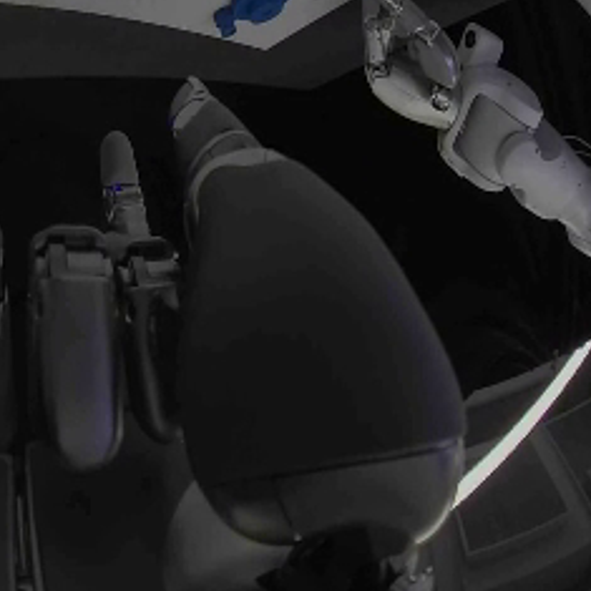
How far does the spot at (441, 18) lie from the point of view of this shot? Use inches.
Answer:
22.3
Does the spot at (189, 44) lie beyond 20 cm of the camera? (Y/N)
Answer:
Y
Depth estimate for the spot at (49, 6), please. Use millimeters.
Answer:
148
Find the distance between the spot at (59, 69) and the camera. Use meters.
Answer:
0.236
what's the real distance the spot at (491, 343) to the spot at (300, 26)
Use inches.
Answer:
45.0
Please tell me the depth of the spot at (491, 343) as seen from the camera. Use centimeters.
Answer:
117.8
